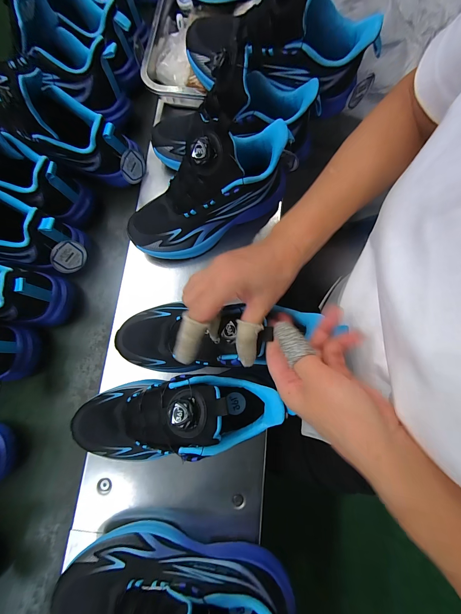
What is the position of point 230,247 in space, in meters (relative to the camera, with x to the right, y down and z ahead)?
(0.000, -0.098, 0.428)

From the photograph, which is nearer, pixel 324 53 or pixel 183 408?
pixel 183 408

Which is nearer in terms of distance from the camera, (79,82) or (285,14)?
(285,14)

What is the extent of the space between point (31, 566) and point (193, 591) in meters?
0.279

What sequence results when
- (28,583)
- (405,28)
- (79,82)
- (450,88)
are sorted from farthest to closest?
(405,28) → (79,82) → (28,583) → (450,88)

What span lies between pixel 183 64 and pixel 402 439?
58.6 centimetres

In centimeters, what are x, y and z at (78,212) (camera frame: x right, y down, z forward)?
(-23.7, -14.8, 40.6)

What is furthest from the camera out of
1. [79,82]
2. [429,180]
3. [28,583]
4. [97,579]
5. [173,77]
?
[173,77]

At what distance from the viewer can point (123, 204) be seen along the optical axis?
446mm

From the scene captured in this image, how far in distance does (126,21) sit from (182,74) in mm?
100

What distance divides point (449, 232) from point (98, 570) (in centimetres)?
43.4

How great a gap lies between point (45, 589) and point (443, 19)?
4.382 feet

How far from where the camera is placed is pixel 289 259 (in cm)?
23.8

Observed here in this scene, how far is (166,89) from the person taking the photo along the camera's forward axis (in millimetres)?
410

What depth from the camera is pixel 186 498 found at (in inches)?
15.38

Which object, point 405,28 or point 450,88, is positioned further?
point 405,28

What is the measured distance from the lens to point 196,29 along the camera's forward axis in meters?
0.355

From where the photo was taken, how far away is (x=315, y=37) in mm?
307

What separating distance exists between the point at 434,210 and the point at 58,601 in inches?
18.87

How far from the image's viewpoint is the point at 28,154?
0.368 m

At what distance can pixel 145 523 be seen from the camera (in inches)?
12.75

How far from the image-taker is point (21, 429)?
381 millimetres

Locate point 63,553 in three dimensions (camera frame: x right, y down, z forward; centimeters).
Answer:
(-21.6, 32.1, 33.8)
